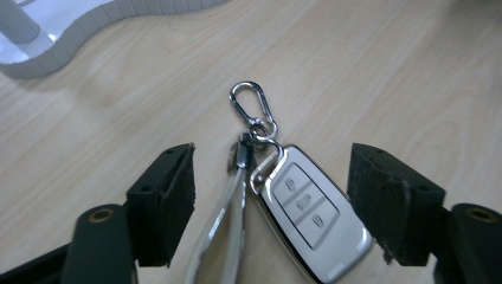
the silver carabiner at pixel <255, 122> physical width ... 1.9 cm
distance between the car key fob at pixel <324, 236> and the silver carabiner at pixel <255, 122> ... 7.6 cm
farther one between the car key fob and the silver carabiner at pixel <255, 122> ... the silver carabiner
